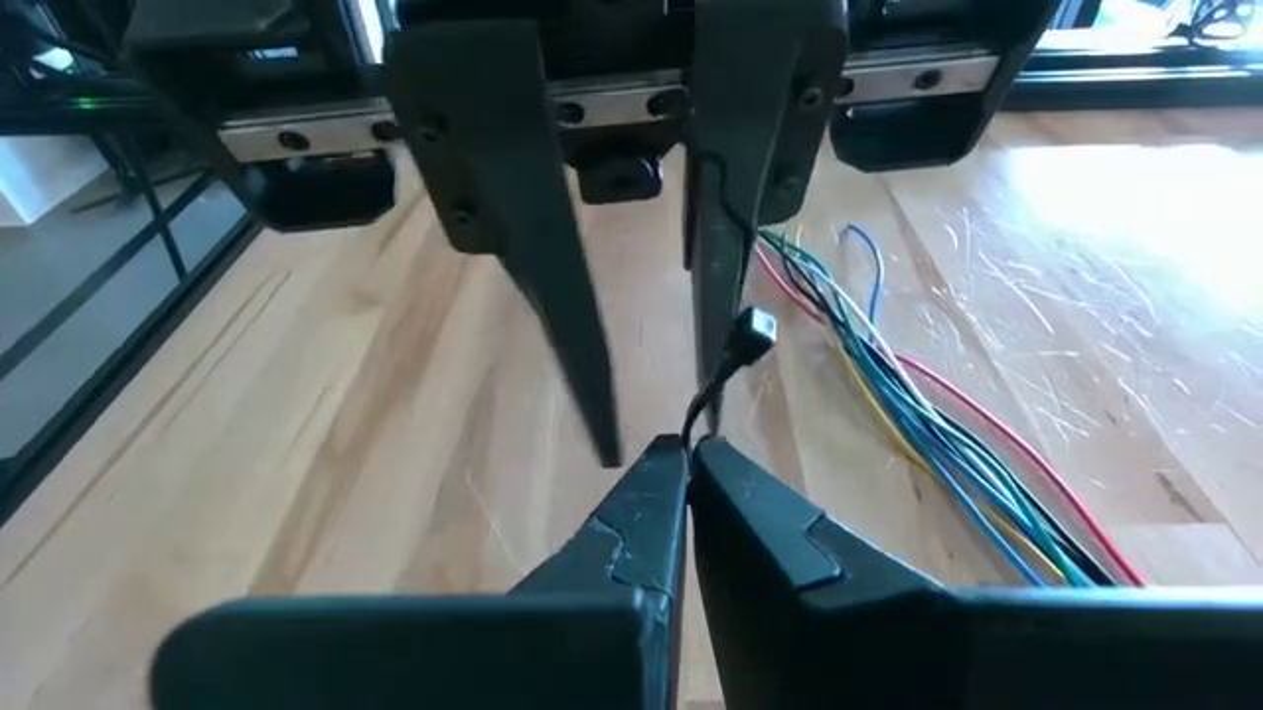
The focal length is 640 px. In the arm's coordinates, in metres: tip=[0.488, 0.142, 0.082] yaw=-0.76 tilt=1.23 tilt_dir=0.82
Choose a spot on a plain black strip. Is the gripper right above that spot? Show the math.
Plain black strip: at (36, 460)
Going straight down, the gripper lands at: (690, 697)
Offset right in the image ≈ -0.240 m
Offset up in the image ≈ 0.087 m
Image right, in the arm's axes = (cos(yaw), sin(yaw)) = (cos(-0.76), sin(-0.76)) = (0.725, -0.689)
Image up, in the arm's axes = (-sin(yaw), cos(yaw)) = (0.689, 0.725)
Move = offset right · image right + offset up · image up = -0.240 · (0.725, -0.689) + 0.087 · (0.689, 0.725) = (-0.114, 0.228) m
Target = tip + move = (0.488, 0.142) + (-0.114, 0.228) = (0.374, 0.370) m
Length of the move = √((-0.114)² + 0.228²) = 0.255 m
Lined up (within 0.02 m)? 0.255 ≥ 0.02, so no
